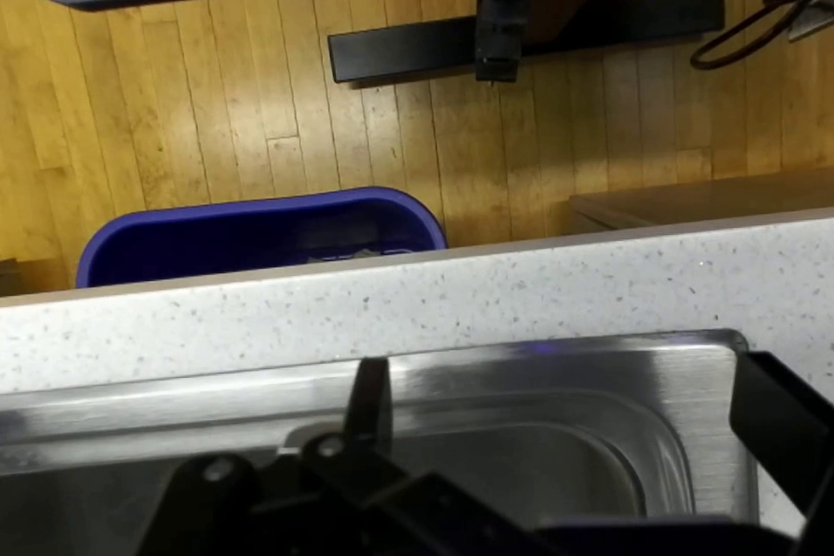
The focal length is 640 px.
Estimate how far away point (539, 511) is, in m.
0.30
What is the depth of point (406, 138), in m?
1.10
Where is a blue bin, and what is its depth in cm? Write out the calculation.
Pixel: (262, 209)
Edge pixels: (83, 253), (433, 215)
Span in pixels = sqrt((433 - 83)**2 + (253 - 215)**2) = 352 px
Physical span ~ 36.0 cm
Distance = focal length * physical span / span in pixels = 640 * 36.0 / 352 = 65.5 cm
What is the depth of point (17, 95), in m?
1.10
